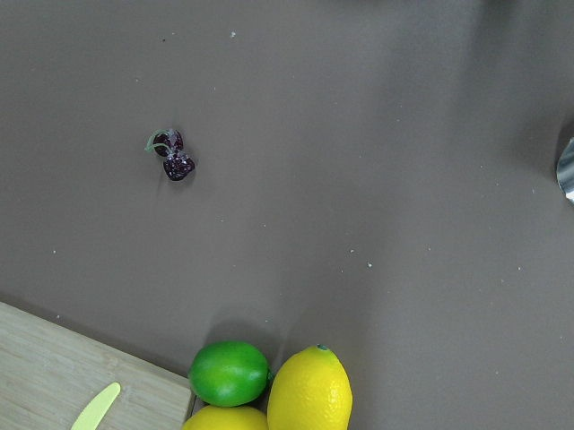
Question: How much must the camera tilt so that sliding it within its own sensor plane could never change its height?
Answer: 13 deg

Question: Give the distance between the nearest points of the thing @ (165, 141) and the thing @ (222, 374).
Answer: 17.5 centimetres

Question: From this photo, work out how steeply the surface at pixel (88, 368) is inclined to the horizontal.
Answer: 5 deg

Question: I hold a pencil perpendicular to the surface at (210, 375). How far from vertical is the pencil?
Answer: 13 deg

